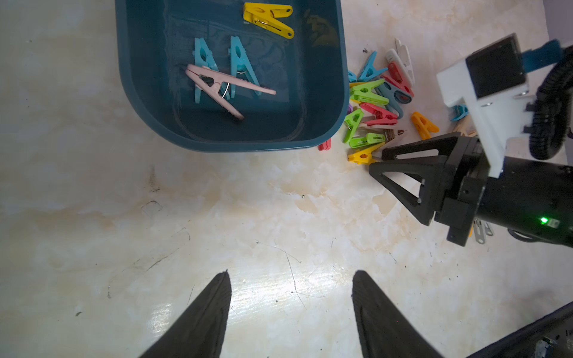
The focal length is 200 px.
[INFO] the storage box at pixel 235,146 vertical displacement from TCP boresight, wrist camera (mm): 42 up
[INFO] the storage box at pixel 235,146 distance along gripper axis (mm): 67
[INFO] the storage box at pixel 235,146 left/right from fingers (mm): 35 left
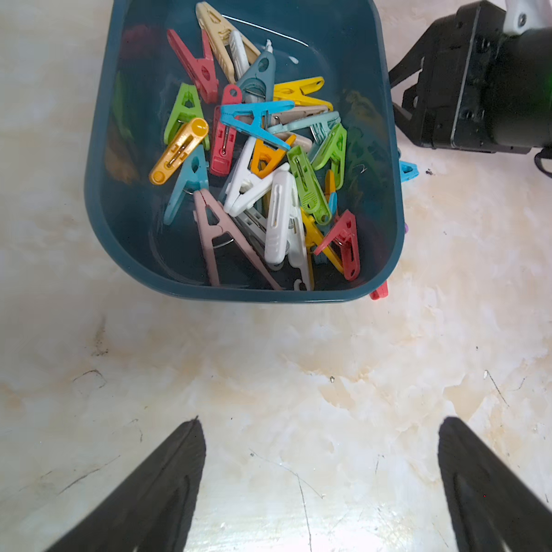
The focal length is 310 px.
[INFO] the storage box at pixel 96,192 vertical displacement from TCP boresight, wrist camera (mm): 56 up
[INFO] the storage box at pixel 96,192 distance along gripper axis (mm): 66
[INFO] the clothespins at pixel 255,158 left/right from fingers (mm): 40 left
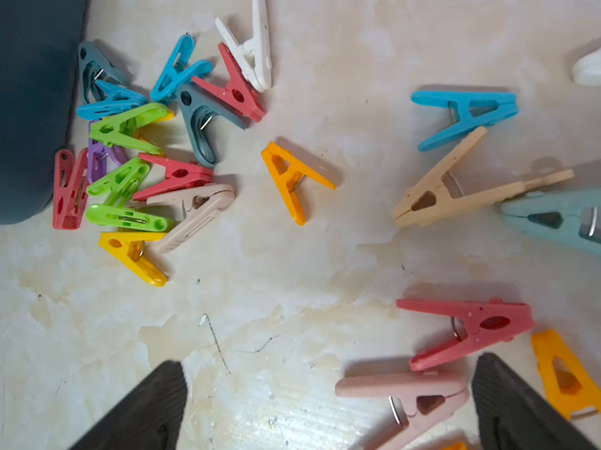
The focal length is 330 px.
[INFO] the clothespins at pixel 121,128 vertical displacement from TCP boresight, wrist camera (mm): 23 up
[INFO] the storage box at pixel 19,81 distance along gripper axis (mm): 165
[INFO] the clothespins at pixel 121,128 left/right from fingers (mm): 143 left
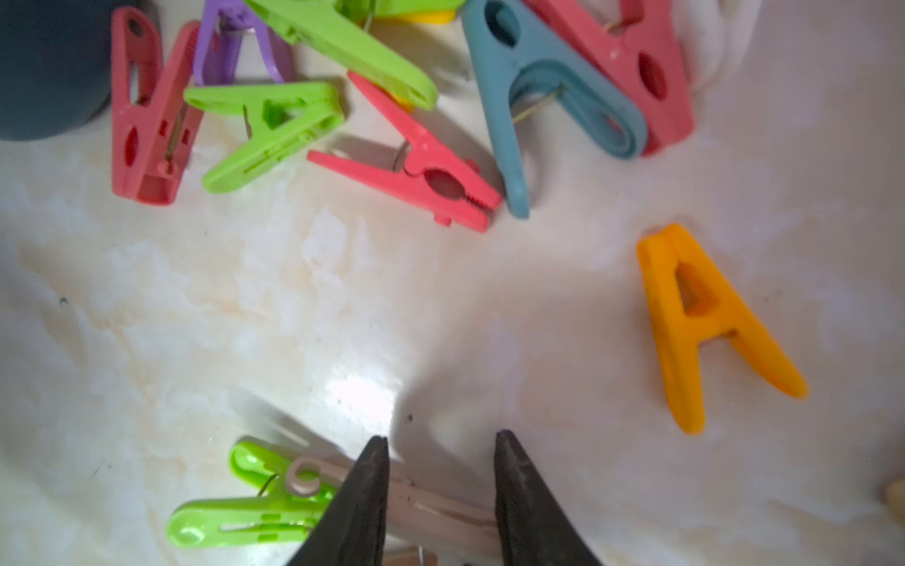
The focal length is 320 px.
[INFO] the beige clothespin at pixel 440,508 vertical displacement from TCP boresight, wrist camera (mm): 15 down
